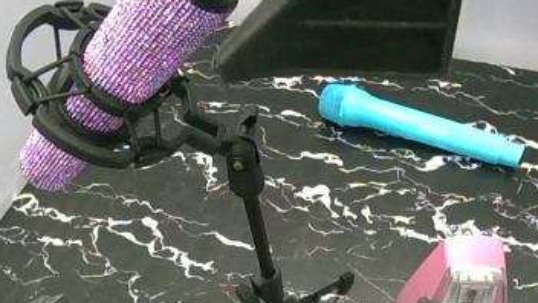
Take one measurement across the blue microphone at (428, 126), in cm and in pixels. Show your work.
Physical size ≈ 23.3 cm
Opposite edges: (319, 98), (522, 150)
Size in the image = sqrt((522 - 319)^2 + (150 - 98)^2) = 210 px
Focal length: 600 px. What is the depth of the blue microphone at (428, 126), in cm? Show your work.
Distance = focal length * physical size / size in the image = 600 * 23.3 / 210 = 66.6 cm
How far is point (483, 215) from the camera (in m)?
0.641
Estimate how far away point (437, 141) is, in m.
0.678
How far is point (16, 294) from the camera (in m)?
0.669
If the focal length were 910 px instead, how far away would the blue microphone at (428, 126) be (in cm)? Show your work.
Distance = focal length * physical size / size in the image = 910 * 23.3 / 210 = 101.0 cm
